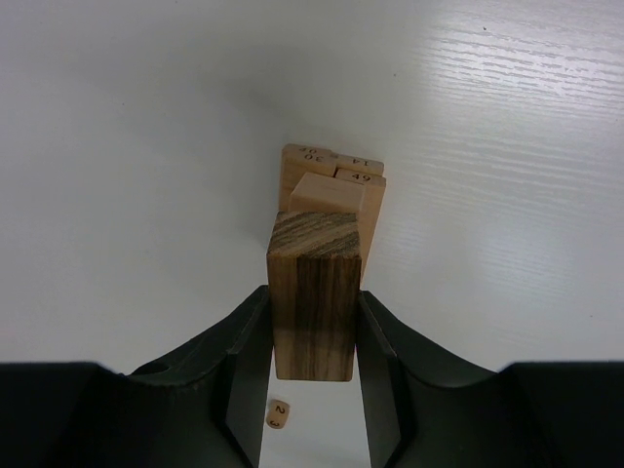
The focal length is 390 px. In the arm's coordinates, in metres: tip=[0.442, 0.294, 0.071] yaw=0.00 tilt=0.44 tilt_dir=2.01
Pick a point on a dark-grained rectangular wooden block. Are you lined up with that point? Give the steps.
Dark-grained rectangular wooden block: at (313, 255)
Spot straight below the gripper: (311, 294)
Gap right in the image ≈ 0.005 m
Gap up in the image ≈ 0.028 m
Image right, in the arm's axes = (cos(yaw), sin(yaw)) = (cos(0.00), sin(0.00)) = (1.000, 0.000)
Image up, in the arm's axes = (-sin(yaw), cos(yaw)) = (0.000, 1.000)
Move = gap right · image right + gap up · image up = 0.005 · (1.000, 0.000) + 0.028 · (0.000, 1.000) = (0.005, 0.028) m
Goal = tip + move = (0.442, 0.294) + (0.005, 0.028) = (0.447, 0.322) m
Distance to move = √(0.005² + 0.028²) = 0.028 m
Lined up (within 0.02 m)? 0.028 ≥ 0.02, so no
